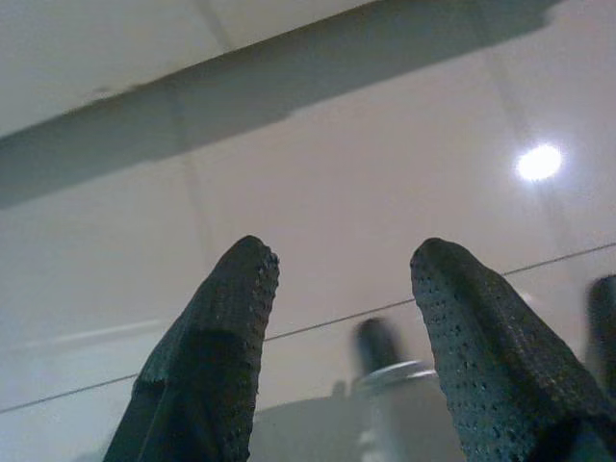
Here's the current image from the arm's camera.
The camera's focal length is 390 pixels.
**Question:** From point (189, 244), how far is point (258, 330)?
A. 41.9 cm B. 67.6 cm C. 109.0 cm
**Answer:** B

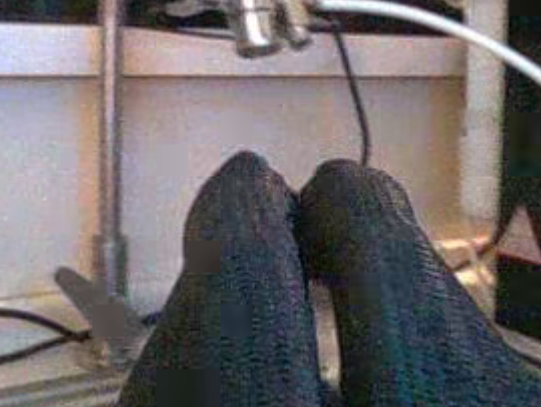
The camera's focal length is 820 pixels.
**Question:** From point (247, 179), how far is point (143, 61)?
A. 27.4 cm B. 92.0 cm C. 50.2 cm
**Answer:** C

